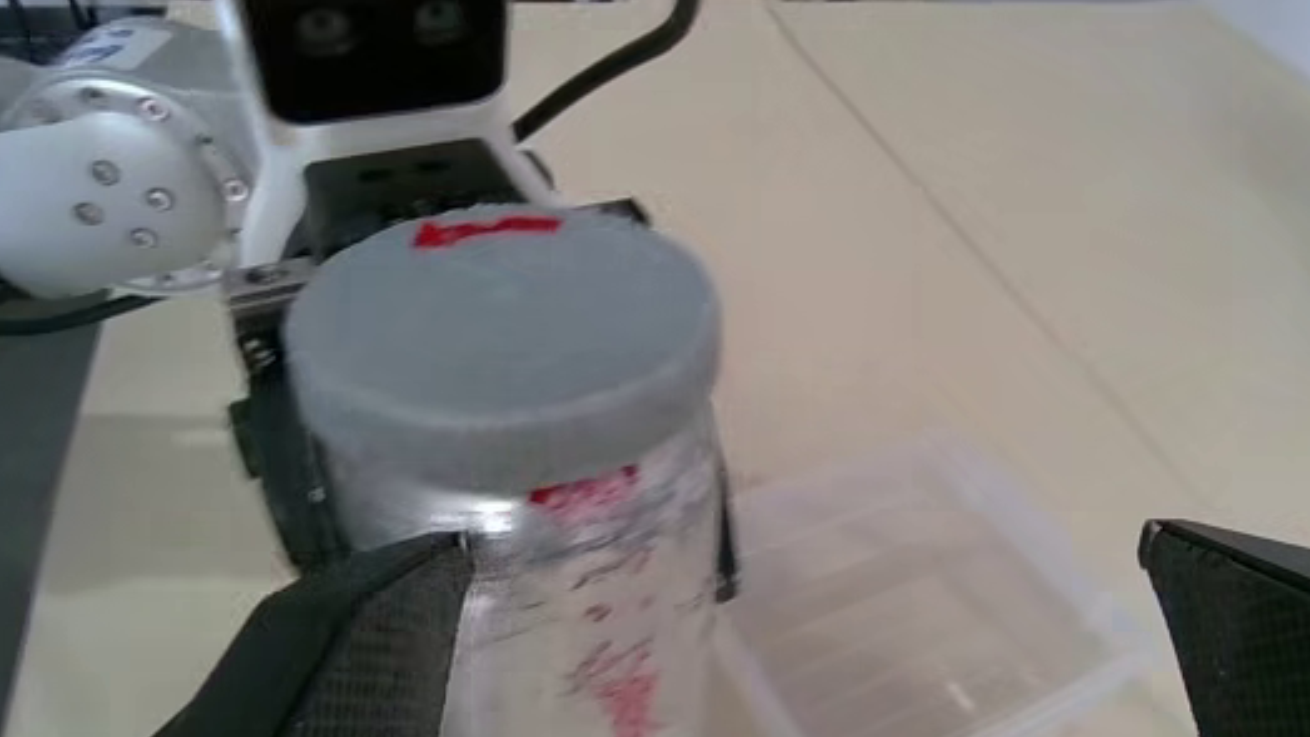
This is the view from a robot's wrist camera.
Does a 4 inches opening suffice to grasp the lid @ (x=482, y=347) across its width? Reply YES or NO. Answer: YES
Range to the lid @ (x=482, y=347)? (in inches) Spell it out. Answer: four inches
